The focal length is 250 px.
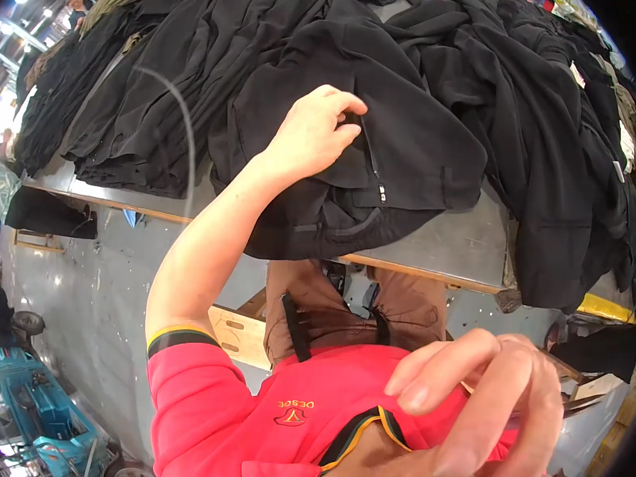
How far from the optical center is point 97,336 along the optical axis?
1165 mm

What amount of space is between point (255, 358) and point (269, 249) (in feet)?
1.29

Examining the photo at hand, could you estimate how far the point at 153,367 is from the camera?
0.16m

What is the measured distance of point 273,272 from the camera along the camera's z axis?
0.59 meters

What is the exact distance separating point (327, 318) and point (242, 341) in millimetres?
265

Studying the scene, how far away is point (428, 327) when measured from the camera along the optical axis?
431 millimetres

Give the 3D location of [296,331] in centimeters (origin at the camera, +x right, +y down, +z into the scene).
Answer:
(-3.9, 17.6, 44.2)

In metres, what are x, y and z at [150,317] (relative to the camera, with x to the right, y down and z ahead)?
(-0.171, 0.080, 0.198)

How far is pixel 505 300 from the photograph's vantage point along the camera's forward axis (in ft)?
0.97

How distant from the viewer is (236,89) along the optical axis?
1.050 ft

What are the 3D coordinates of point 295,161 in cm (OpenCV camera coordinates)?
(-1.9, -6.7, 20.6)

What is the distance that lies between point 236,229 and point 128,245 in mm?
1587

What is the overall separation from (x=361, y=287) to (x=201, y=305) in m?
0.97

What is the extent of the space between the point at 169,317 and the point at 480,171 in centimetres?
39.2

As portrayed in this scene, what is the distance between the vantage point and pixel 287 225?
0.29 metres

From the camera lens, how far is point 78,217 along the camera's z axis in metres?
1.42

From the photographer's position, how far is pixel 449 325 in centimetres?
103.2

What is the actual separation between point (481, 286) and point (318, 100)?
304 millimetres
